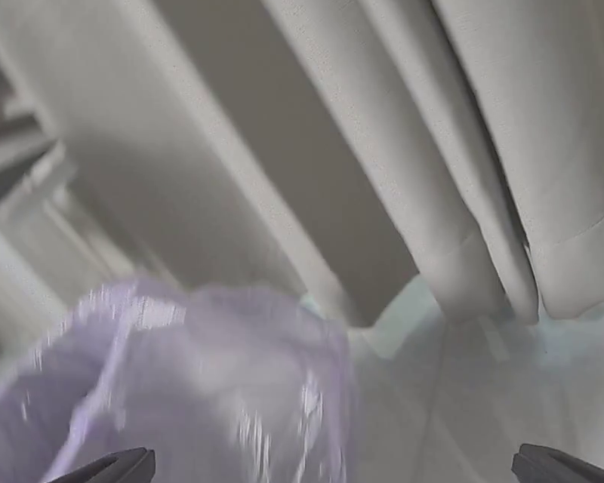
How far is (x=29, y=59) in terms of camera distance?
0.367 meters

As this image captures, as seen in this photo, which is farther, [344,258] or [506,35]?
[344,258]

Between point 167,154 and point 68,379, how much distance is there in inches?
10.64

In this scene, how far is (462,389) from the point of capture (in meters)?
0.320

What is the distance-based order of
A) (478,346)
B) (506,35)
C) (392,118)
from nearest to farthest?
(506,35) → (392,118) → (478,346)

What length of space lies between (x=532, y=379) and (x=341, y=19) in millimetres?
312

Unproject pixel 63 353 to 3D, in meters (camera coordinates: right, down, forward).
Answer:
(-0.176, 0.080, 0.257)

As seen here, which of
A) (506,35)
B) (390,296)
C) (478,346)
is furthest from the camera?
(390,296)

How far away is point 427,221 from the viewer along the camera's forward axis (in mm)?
289

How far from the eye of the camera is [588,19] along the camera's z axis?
185mm

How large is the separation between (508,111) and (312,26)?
0.424ft

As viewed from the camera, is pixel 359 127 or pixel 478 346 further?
pixel 478 346

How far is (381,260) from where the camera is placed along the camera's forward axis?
402 mm

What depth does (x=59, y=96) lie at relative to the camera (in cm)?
39.0

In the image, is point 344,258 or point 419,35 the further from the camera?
point 344,258

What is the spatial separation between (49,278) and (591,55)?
20.68 inches

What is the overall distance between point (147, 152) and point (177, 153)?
3.5 cm

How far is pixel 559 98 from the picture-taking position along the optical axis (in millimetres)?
191

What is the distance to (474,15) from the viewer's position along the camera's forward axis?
180 millimetres

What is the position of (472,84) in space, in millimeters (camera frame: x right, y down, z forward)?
(98, -93, 208)

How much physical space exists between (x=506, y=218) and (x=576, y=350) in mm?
150

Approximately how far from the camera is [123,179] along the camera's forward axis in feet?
1.442

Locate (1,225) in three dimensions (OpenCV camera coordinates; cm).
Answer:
(-32.1, -2.0, 36.2)
